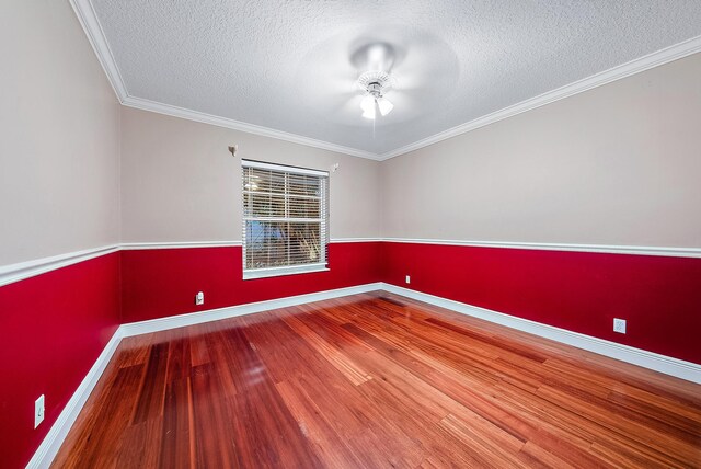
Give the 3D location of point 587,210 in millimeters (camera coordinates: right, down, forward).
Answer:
(2225, -221, 2311)

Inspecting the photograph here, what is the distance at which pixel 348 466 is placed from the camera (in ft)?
3.84

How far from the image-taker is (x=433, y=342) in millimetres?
2465

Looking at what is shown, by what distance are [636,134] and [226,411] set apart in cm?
375

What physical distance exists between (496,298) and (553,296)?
1.87 feet

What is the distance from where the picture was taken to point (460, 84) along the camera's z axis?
236cm

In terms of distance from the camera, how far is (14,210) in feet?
3.26

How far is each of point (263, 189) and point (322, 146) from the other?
1175 millimetres

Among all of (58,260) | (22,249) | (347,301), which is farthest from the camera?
(347,301)

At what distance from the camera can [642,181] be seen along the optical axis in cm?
203

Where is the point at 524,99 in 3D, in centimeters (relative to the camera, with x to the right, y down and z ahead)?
(185, -144, 262)

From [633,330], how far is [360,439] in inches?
97.4

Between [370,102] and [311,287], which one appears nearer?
[370,102]

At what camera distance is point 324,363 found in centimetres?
208

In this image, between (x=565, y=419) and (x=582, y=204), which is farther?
(x=582, y=204)

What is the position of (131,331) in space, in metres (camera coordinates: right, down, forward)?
(-2.31, 1.02, 2.60)

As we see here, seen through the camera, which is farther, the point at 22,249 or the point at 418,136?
the point at 418,136

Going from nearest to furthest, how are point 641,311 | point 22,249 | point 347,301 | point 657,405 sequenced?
point 22,249
point 657,405
point 641,311
point 347,301

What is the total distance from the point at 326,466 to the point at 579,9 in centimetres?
299

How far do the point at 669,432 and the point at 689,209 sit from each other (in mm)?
1571

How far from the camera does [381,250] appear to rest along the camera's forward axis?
15.1 feet

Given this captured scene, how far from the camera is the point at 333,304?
146 inches

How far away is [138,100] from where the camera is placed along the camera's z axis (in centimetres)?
258
